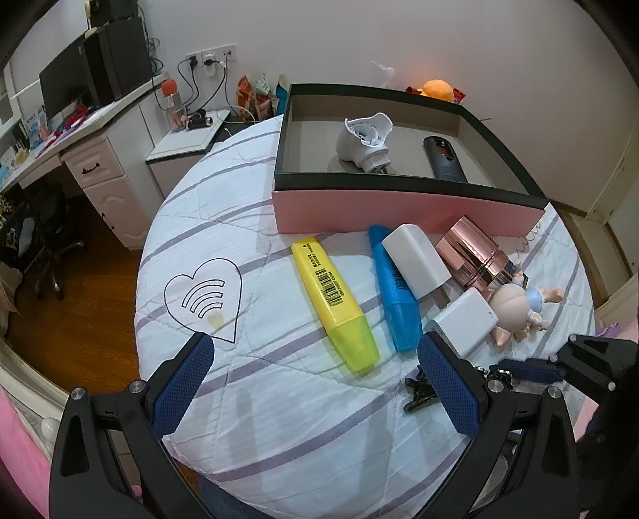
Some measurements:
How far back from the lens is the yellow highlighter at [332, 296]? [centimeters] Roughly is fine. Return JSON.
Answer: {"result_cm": 16}
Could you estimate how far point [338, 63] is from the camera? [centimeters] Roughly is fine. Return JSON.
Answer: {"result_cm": 82}
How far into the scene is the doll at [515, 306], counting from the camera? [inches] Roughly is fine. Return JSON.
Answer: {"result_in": 5}
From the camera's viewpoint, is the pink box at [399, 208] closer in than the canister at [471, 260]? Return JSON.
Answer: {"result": false}
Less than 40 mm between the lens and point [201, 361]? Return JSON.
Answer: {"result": false}
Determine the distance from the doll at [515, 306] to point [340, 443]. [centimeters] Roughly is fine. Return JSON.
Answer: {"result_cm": 15}
